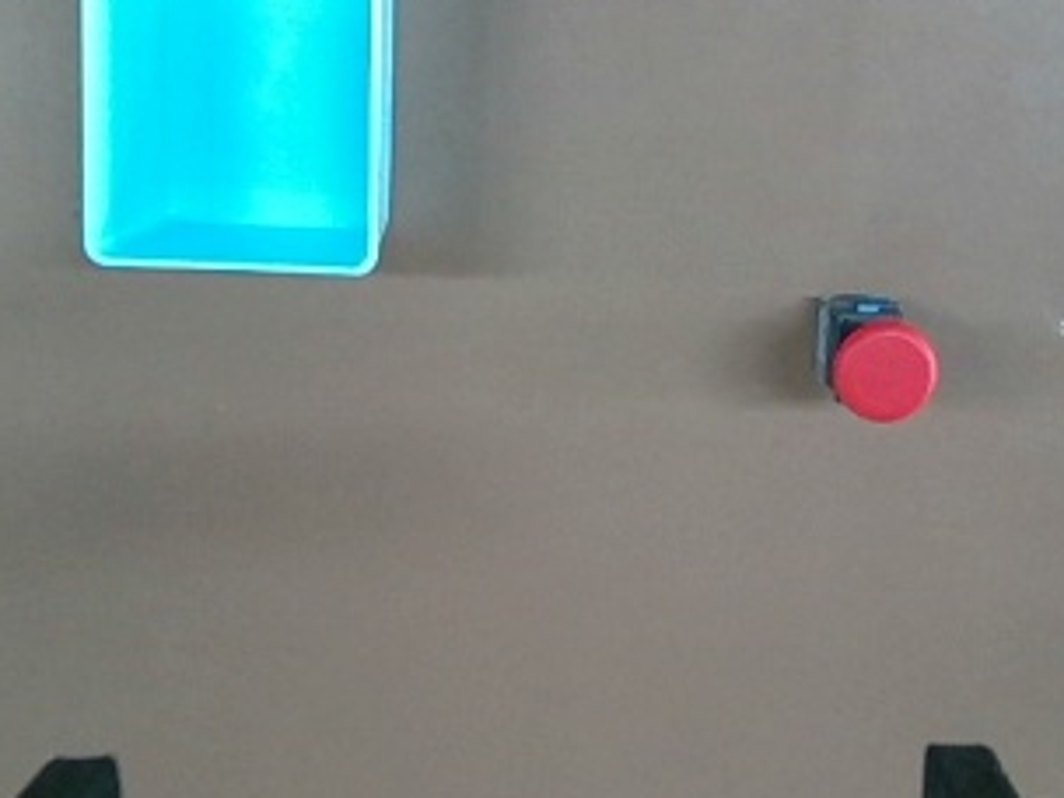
In this image, the depth of the red button is roughly 50 centimeters.
The width across the red button works out to 4 centimeters.
